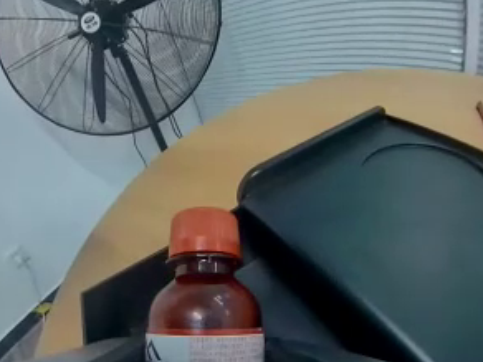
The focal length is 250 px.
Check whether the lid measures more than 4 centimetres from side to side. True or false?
false
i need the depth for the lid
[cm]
roughly 10.0 centimetres
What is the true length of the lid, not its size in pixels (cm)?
roughly 2.7 centimetres
